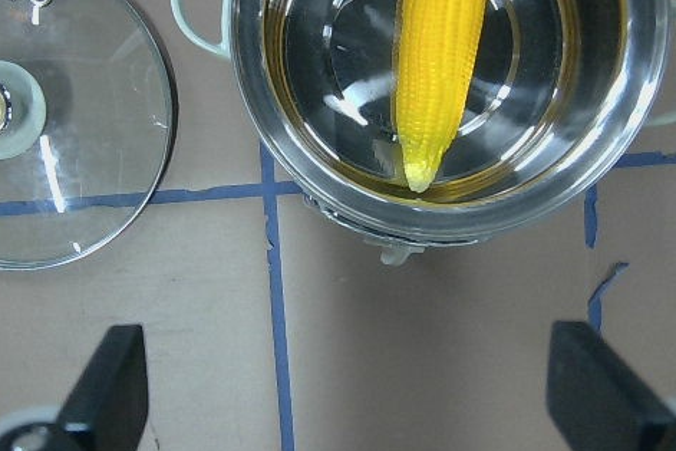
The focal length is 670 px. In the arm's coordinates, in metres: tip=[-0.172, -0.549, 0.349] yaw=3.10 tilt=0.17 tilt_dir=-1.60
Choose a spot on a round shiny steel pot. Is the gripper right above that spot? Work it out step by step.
Round shiny steel pot: pixel (571, 53)
Spot straight below the gripper: (325, 212)
Gap right in the picture ≈ 0.156 m
Gap up in the picture ≈ 0.105 m
Picture right, in the arm's axes = (cos(yaw), sin(yaw)) = (cos(3.10), sin(3.10)) = (-0.999, 0.042)
Picture up, in the arm's axes = (-sin(yaw), cos(yaw)) = (-0.042, -0.999)
Move = gap right · picture right + gap up · picture up = 0.156 · (-0.999, 0.042) + 0.105 · (-0.042, -0.999) = (-0.160, -0.098) m
Goal = tip + move = (-0.172, -0.549) + (-0.160, -0.098) = (-0.332, -0.647) m
Length of the move = √((-0.160)² + (-0.098)²) = 0.188 m
Lined up (within 0.02 m)? 0.188 ≥ 0.02, so no
